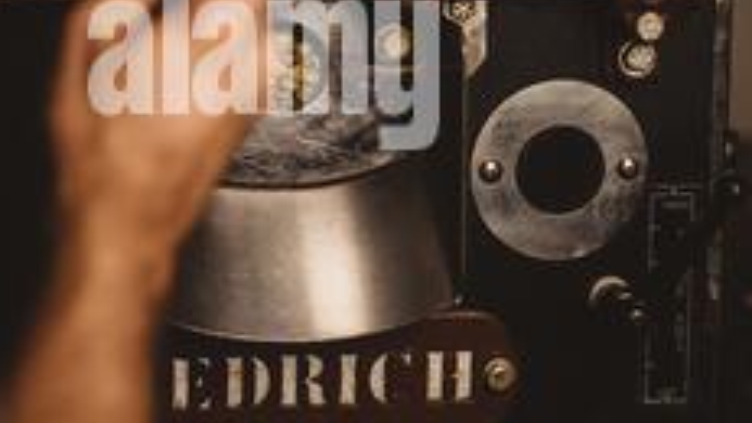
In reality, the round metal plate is 0.11m wide.
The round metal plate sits 1.95m from the camera.
